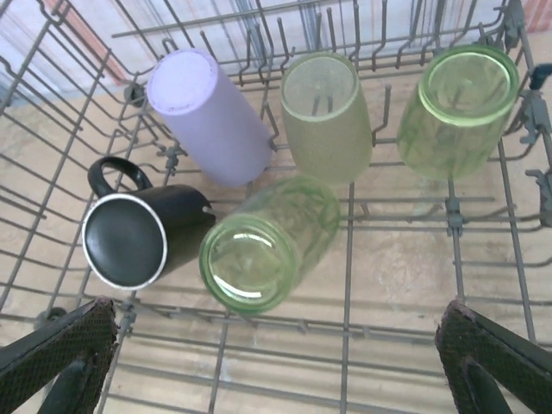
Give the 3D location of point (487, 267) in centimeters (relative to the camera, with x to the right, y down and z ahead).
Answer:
(19.1, 5.6, 30.1)

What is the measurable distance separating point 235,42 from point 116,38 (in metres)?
0.181

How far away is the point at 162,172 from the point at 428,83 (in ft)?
1.029

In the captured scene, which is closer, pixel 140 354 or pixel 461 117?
pixel 461 117

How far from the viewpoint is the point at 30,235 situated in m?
0.368

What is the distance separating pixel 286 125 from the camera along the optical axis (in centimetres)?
27.2

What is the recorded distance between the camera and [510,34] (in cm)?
30.6

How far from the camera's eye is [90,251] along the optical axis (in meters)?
0.280

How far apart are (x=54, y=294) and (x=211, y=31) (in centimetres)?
39.1

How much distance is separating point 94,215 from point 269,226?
166mm

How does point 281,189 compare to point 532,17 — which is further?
point 532,17

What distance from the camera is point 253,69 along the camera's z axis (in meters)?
0.488

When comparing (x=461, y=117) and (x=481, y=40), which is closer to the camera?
(x=461, y=117)

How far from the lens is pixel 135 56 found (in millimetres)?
533

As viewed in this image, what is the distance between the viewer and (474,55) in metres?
0.240

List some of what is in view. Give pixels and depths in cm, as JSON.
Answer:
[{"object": "mug", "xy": [142, 233], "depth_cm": 26.9}, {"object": "lavender cup", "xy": [207, 116], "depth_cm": 26.3}]

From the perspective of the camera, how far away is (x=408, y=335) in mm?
295

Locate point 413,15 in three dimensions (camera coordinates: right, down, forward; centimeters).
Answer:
(17.2, -23.2, 41.4)
